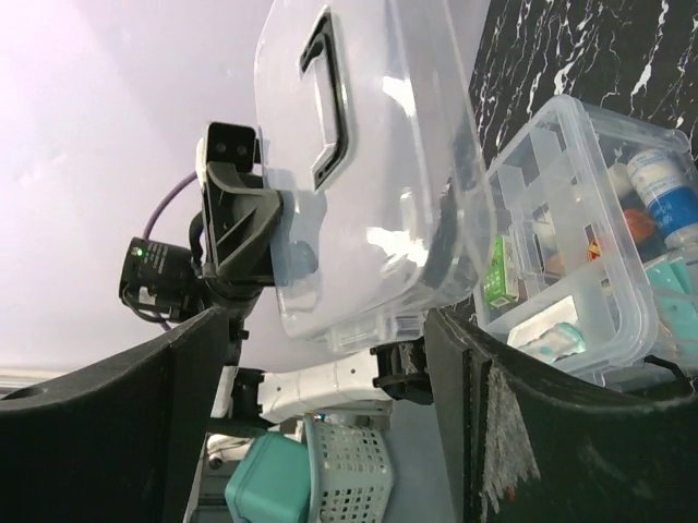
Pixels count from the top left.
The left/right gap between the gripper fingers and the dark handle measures 0.3 centimetres left.
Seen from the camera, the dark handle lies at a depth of 19.8 centimetres.
